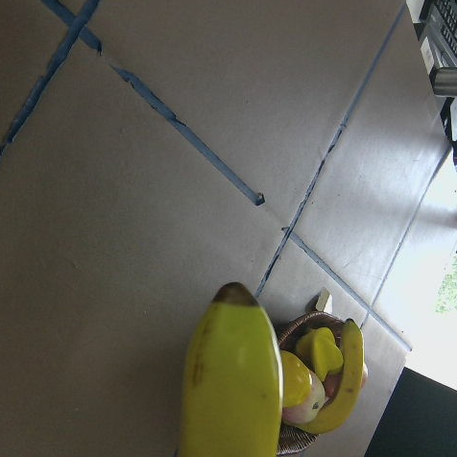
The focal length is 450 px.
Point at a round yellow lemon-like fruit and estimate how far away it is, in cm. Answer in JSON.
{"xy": [297, 374], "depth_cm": 58.0}
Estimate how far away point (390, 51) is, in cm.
67.2
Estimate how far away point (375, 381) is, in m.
1.044
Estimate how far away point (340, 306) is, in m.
0.793
